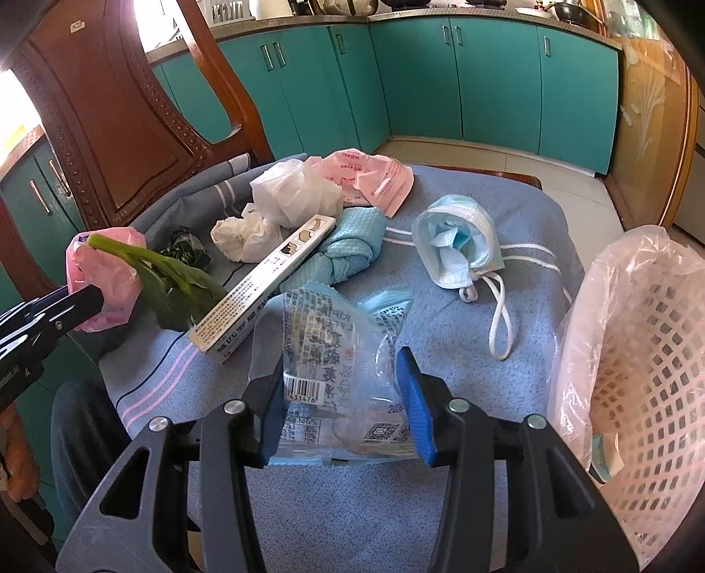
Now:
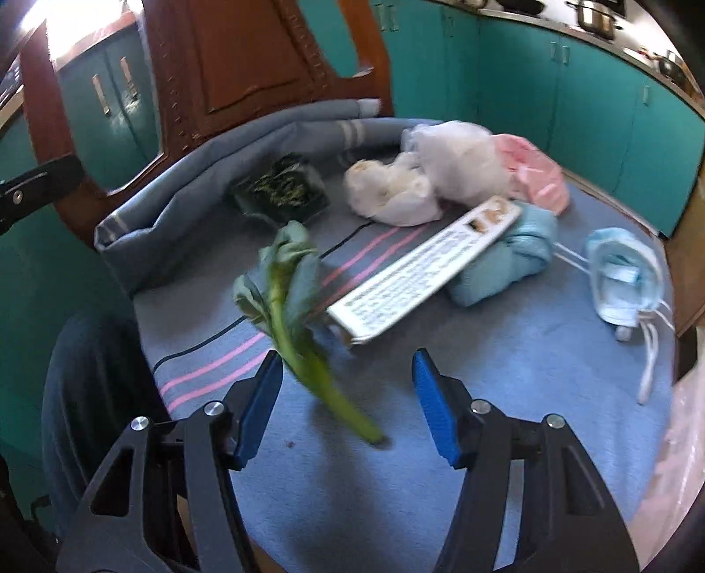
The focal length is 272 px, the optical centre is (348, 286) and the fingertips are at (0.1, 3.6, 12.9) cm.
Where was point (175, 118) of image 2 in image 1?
[94, 221]
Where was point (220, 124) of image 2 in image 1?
[127, 217]
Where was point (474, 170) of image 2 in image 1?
[291, 200]
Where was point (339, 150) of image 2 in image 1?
[220, 210]
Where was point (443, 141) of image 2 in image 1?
[264, 186]
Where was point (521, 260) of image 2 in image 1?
[337, 262]
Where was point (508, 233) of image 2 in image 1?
[323, 244]
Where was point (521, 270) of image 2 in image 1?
[341, 271]
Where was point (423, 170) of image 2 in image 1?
[261, 213]
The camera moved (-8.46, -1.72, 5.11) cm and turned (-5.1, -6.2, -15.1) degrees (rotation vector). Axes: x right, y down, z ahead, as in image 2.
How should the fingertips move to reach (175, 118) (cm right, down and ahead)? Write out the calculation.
In image 1: (94, 221)
Lens distortion: too large to triangulate
Depth ≈ 16.1 cm
Right of the camera ≈ -14.7 cm
Down from the camera ≈ -14.2 cm
From the fingertips = (right, down, depth) − fingertips = (-14.7, -14.2, 16.1) − (0.1, 3.6, 12.9) = (-14.8, -17.8, 3.2) cm
Between the fingers? no
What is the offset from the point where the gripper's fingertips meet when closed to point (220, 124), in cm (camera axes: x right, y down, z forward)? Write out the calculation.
In image 1: (127, 217)
Lens distortion: too large to triangulate
Depth ≈ 19.2 cm
Right of the camera ≈ -11.5 cm
Down from the camera ≈ -14.5 cm
From the fingertips = (right, down, depth) − fingertips = (-11.5, -14.5, 19.2) − (0.1, 3.6, 12.9) = (-11.6, -18.1, 6.3) cm
Between the fingers? no
